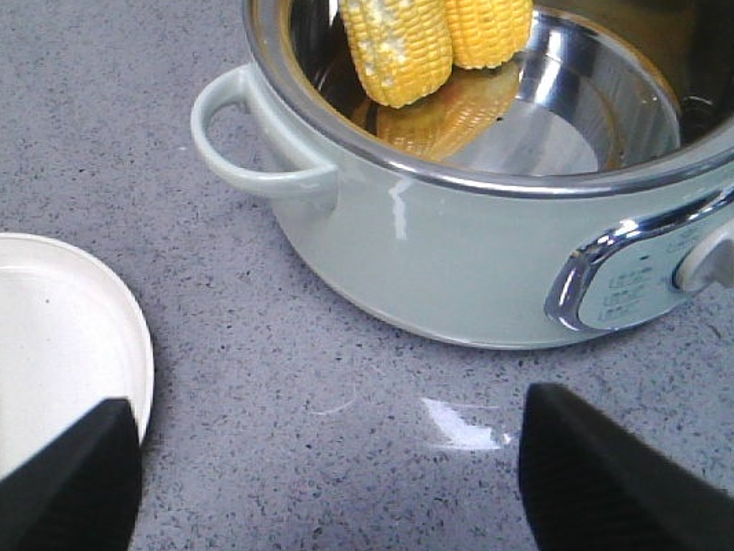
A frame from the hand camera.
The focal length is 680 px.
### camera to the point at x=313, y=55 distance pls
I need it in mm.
~336 millimeters

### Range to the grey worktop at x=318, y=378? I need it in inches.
~13 inches

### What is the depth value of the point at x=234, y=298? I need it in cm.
~36 centimeters

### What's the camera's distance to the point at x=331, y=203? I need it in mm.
~272 millimeters

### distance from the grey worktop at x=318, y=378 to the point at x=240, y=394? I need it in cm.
~4 centimeters

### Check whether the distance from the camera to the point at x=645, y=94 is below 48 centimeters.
Yes

